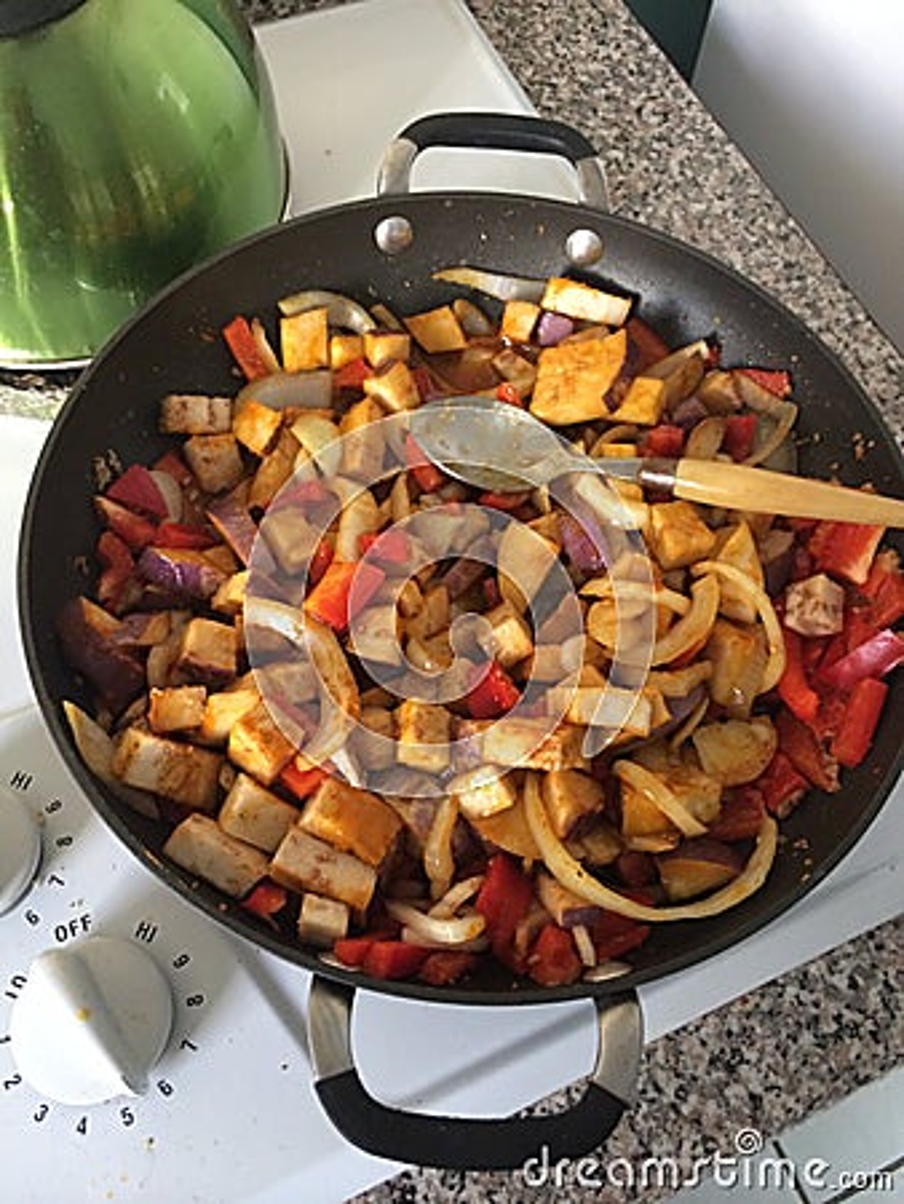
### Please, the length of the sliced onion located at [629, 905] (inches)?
3.1 inches.

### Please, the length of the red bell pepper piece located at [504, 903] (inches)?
1.5 inches.

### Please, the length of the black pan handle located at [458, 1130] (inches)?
4.0 inches.

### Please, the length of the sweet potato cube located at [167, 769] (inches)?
1.5 inches.

